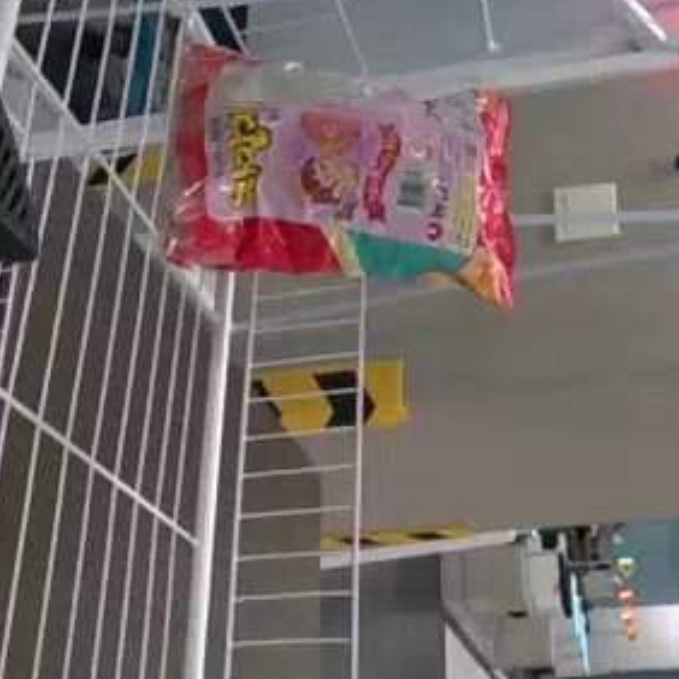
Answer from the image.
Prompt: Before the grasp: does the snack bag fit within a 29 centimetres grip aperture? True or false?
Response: True

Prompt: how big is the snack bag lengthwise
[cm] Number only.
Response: 20.5

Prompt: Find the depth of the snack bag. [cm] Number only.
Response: 57.2

